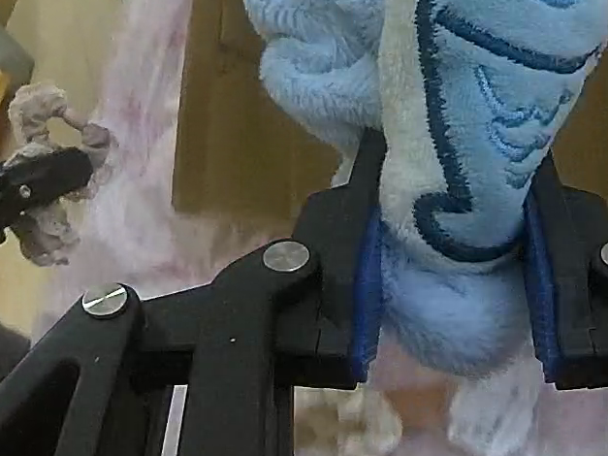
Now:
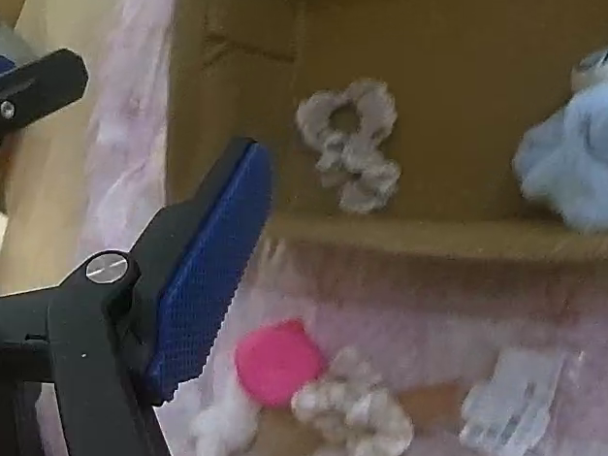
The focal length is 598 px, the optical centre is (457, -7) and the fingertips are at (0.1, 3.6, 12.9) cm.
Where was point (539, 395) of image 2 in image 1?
[523, 398]
